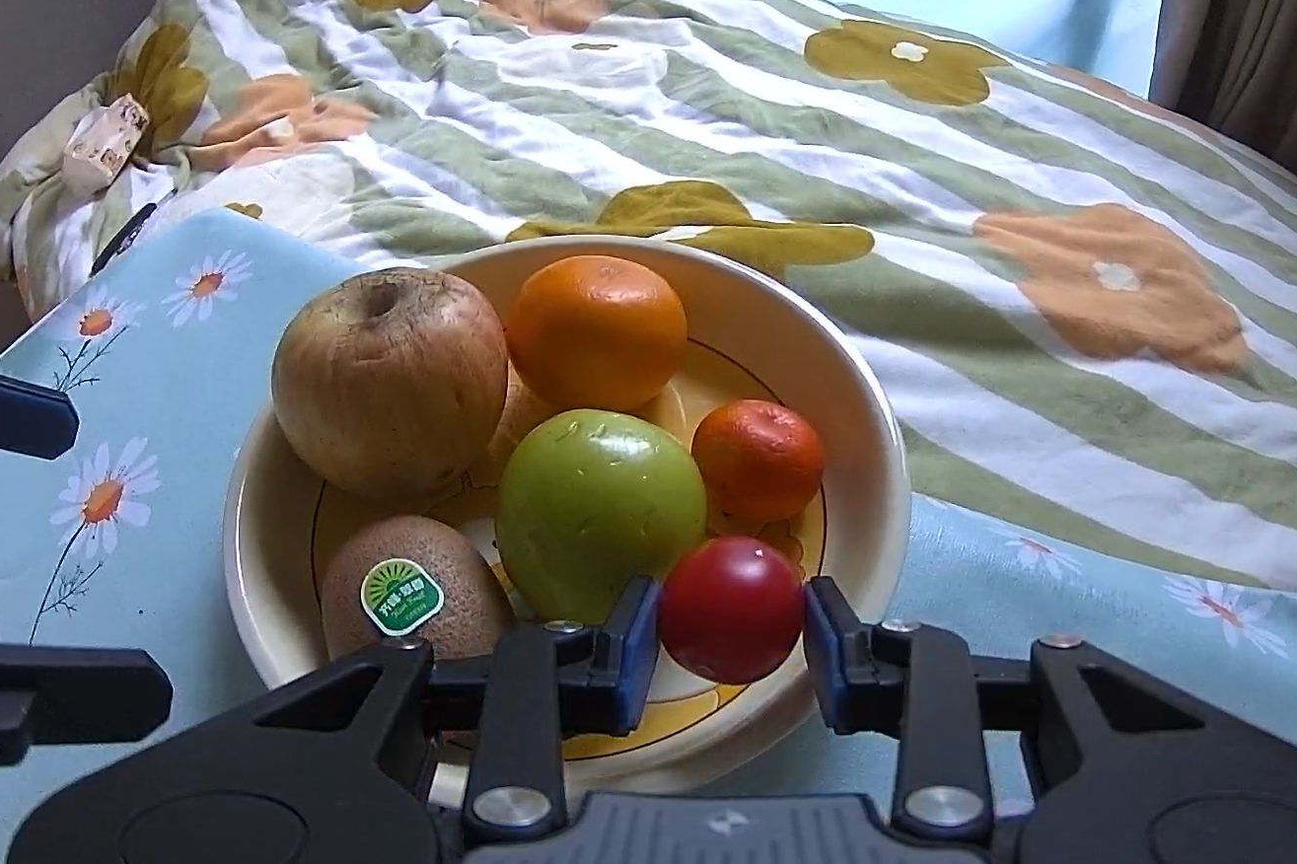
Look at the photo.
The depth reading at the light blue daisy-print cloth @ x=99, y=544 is 20 centimeters.
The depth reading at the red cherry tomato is 14 centimeters.
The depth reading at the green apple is 17 centimeters.
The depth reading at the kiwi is 16 centimeters.
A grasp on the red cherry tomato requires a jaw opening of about 3 centimeters.
